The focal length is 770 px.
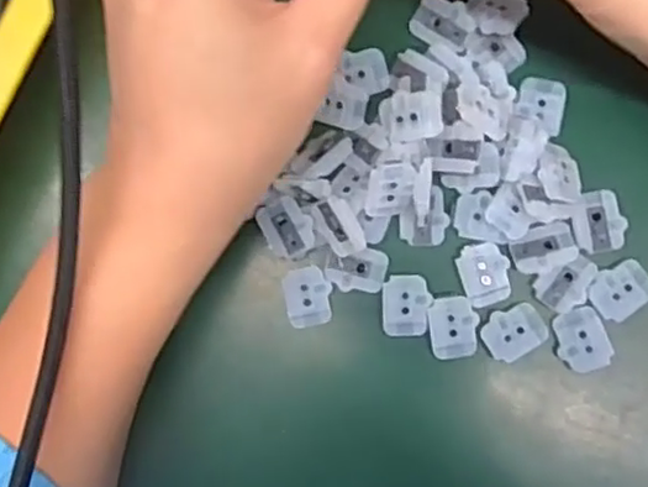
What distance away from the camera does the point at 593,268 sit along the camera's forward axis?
0.274 metres

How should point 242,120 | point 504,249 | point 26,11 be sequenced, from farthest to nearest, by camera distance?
point 504,249 → point 26,11 → point 242,120

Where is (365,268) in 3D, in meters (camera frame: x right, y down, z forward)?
(0.015, 0.009, 0.277)

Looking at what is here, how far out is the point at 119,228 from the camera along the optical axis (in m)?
0.220

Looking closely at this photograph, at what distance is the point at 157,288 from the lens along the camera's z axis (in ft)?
0.726

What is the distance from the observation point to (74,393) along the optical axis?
22.1 cm

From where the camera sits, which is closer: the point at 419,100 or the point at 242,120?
the point at 242,120

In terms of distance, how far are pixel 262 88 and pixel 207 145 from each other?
0.022 meters

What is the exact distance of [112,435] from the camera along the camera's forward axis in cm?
24.0

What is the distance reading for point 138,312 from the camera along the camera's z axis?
222 mm

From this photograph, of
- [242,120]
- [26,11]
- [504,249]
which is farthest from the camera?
[504,249]

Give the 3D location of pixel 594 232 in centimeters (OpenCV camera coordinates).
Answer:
(9.5, -0.4, 27.4)

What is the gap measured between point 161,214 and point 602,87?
6.59 inches

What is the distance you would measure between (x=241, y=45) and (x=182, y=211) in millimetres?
49

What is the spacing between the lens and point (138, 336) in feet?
0.743

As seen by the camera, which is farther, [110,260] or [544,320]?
[544,320]

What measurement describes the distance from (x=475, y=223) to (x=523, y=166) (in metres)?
0.026

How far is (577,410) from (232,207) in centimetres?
14.5

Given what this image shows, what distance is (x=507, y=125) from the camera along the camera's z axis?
0.267 m

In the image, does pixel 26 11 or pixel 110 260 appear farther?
pixel 26 11

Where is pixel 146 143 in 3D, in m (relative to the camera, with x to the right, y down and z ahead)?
(-0.050, -0.028, 0.214)

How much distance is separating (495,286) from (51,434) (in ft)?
0.511

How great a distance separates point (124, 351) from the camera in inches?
8.85
